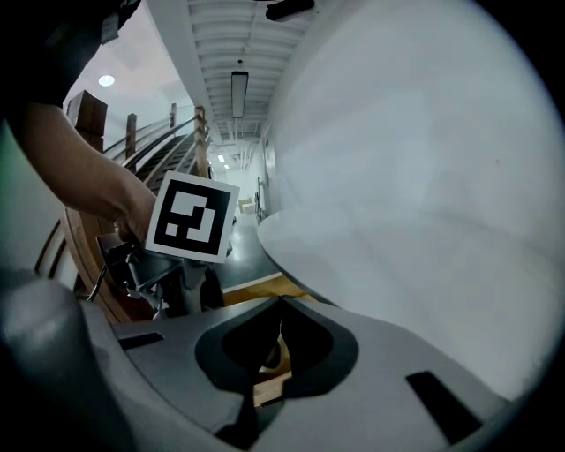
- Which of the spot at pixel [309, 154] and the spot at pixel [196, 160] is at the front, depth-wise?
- The spot at pixel [309, 154].
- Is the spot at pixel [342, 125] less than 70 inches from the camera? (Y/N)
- Y.
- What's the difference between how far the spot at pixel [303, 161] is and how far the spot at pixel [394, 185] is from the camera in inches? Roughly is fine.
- 36 inches.
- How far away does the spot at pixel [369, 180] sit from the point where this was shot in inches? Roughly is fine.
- 28 inches.
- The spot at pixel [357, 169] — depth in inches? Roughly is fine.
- 31 inches.
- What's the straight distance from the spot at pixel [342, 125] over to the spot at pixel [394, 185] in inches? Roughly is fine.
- 23 inches.
